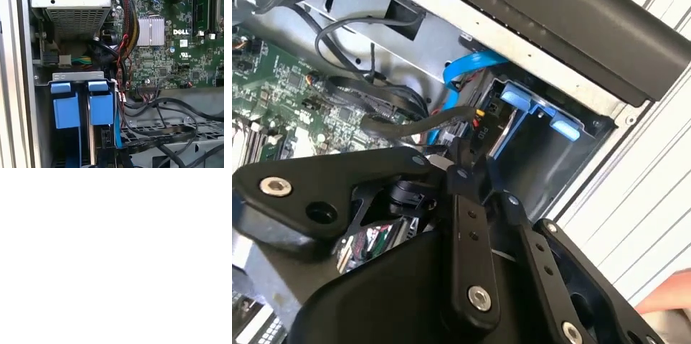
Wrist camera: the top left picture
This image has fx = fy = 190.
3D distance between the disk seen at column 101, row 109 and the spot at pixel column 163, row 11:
22.1 centimetres
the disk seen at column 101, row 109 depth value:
16.9 centimetres
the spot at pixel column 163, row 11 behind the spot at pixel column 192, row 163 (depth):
7.0 centimetres
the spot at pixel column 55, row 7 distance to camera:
14.9 centimetres
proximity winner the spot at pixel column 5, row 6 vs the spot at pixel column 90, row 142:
the spot at pixel column 90, row 142
